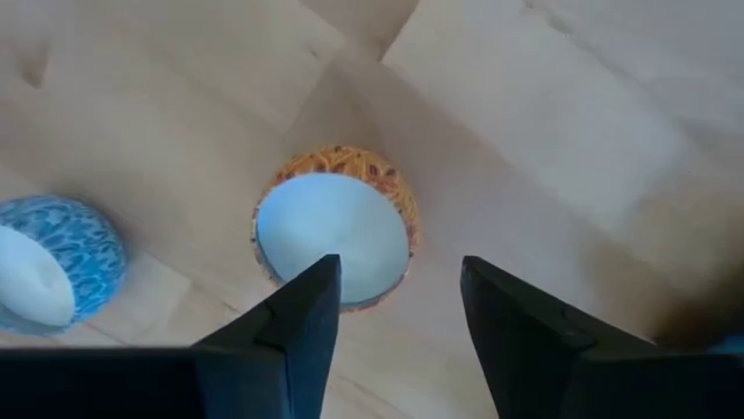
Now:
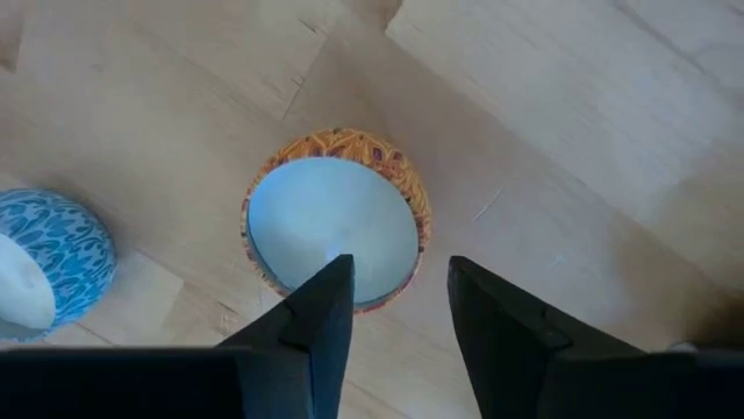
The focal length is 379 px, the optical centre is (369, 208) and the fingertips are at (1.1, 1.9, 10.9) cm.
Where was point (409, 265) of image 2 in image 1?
[400, 269]
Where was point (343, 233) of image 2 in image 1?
[341, 239]
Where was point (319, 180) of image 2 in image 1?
[321, 193]
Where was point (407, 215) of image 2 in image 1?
[399, 225]
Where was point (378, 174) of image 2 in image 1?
[374, 188]
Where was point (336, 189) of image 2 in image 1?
[336, 201]
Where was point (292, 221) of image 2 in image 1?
[298, 228]
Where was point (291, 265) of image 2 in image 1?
[295, 269]
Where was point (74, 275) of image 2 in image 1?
[93, 275]
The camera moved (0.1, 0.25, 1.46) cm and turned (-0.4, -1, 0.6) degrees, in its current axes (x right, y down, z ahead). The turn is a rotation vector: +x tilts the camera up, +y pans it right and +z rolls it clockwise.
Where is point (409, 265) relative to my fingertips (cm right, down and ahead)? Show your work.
Same point in image 1: (400, 269)
Lens distortion: small
Corrected for the turn = (400, 269) rotated by (0.4, 1, -0.6) degrees = (407, 266)
Shift in x = 407 - 409 = -2 px, too small to triangulate
Depth by eye: about 12.0 cm
Right of the camera = (x - centre x) * depth / focal length = (409 - 369) * 12.0 / 379 = 1.3 cm
Down from the camera = (y - centre y) * depth / focal length = (265 - 208) * 12.0 / 379 = 1.8 cm
From the fingertips = (right, down, depth) - fingertips = (1.3, 1.8, 12.0) - (1.1, 1.9, 10.9) = (0.2, -0.1, 1.1) cm
Would closing now pinch that exact spot? maybe
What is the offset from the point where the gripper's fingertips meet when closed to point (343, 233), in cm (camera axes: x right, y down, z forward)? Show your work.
Same point in image 1: (341, 239)
Lens distortion: small
Corrected for the turn = (341, 239) rotated by (0.4, 1, -0.6) degrees = (348, 237)
Shift in x = 348 - 343 = 5 px, too small to triangulate
Depth by eye: about 11.9 cm
Right of the camera = (x - centre x) * depth / focal length = (343 - 369) * 11.9 / 379 = -0.8 cm
Down from the camera = (y - centre y) * depth / focal length = (233 - 208) * 11.9 / 379 = 0.8 cm
From the fingertips = (right, down, depth) - fingertips = (-0.8, 0.8, 11.9) - (1.1, 1.9, 10.9) = (-1.9, -1.1, 1.0) cm
Would closing now pinch that exact spot? maybe
